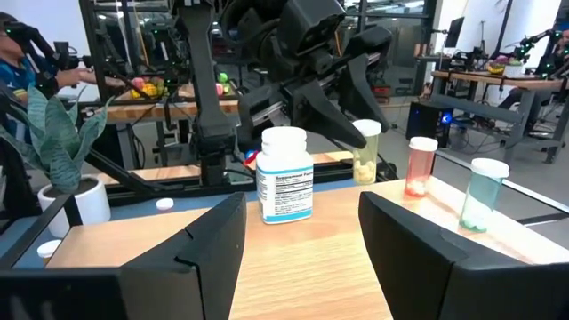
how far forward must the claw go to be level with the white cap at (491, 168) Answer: 0.127 m
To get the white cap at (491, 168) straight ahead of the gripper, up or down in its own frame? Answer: down
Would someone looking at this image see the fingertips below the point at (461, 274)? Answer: no
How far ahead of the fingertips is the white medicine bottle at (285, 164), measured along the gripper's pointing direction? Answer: 0.135 m
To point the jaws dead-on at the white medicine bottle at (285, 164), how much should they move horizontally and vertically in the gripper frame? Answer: left by 0.009 m, down by 0.037 m
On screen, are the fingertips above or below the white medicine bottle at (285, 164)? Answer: below
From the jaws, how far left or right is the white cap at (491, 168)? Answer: right by 0.163 m
